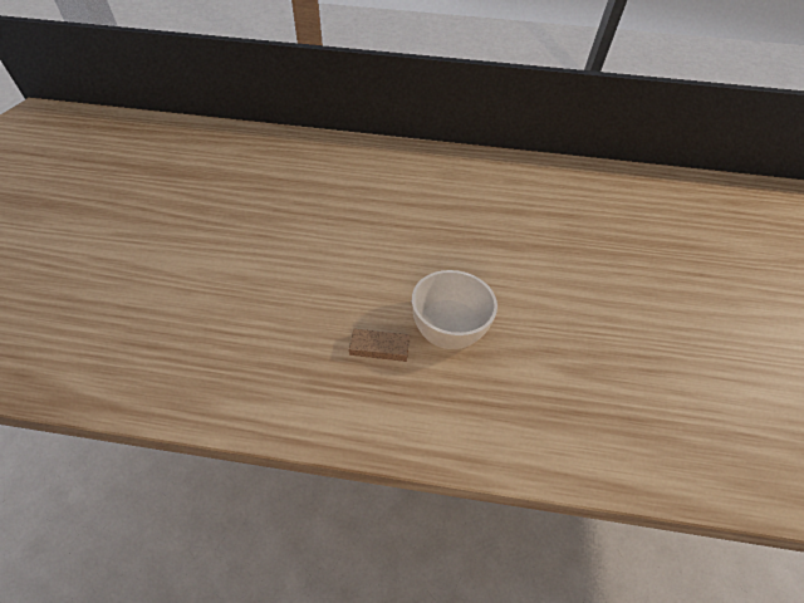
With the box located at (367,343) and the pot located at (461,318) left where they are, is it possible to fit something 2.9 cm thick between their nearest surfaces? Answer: no
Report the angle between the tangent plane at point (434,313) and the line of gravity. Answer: approx. 90 degrees
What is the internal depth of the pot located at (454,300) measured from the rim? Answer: approx. 4.3 cm
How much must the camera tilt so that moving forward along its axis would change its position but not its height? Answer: approx. 49 degrees
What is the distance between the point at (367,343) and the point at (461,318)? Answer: approx. 13.2 cm
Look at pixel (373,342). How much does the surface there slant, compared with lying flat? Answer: approx. 0 degrees
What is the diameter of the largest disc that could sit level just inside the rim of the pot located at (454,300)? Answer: approx. 9.7 cm
